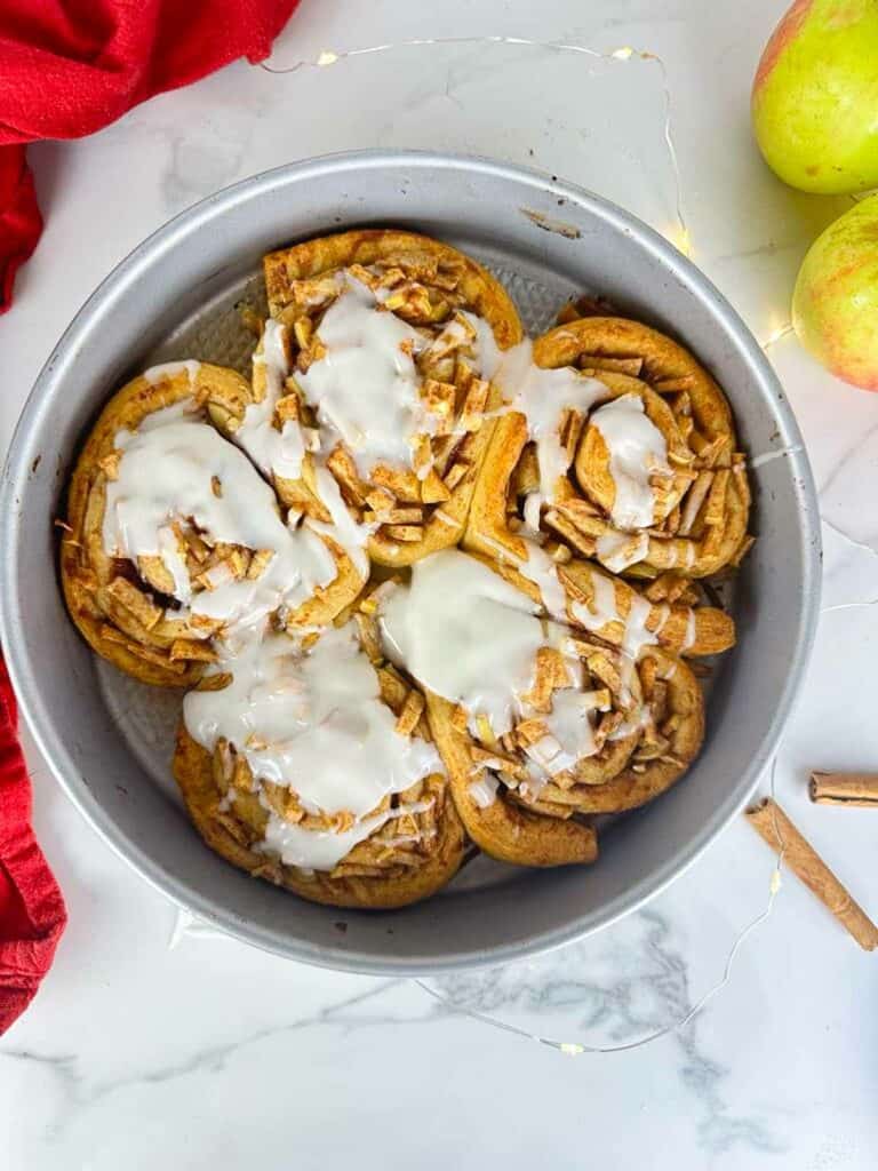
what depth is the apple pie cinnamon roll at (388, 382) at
The depth is 519 millimeters.
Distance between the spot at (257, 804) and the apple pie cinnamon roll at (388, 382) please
Somewhere around 139 millimeters.
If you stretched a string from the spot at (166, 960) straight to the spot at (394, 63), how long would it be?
Just about 315 millimeters.
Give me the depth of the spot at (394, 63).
The camera is 580 millimeters from the spot at (394, 63).
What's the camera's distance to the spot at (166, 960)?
It's roughly 574 millimeters from the lens.
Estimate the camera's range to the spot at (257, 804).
Depth: 536 millimeters.
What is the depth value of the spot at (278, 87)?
Close to 574 millimeters.
